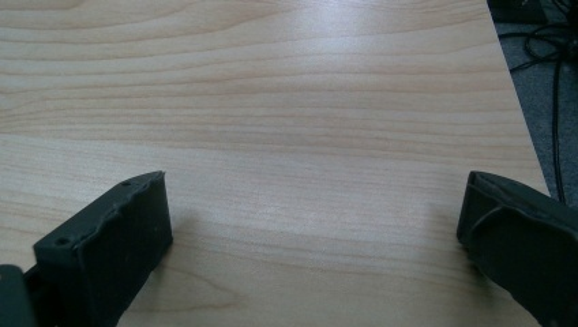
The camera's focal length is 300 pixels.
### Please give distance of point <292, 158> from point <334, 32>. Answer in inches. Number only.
3.2

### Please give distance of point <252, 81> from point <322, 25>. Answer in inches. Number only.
2.1

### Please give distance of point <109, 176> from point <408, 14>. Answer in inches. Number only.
7.0

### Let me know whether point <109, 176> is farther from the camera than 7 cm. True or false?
true

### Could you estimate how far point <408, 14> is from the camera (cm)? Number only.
16.7

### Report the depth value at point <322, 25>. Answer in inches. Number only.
6.6

